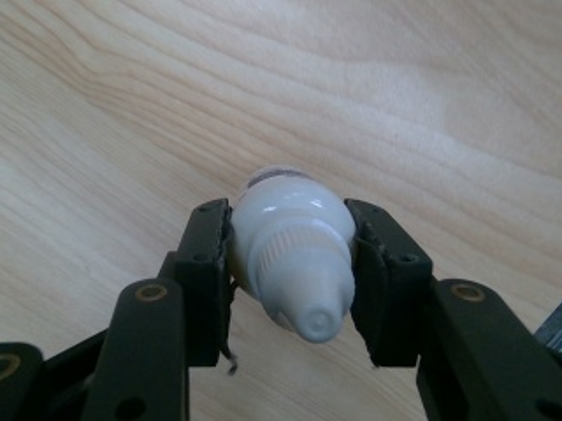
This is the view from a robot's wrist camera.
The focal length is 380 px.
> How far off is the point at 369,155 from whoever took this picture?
Its depth is about 14.8 cm.
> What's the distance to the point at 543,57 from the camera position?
14.4 cm.
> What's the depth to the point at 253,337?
About 15.9 cm from the camera.
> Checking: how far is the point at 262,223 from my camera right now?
It's roughly 8.5 cm from the lens.
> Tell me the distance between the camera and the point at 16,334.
About 15.5 cm from the camera.
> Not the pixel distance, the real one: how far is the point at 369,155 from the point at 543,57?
Best guess: 7.1 cm.
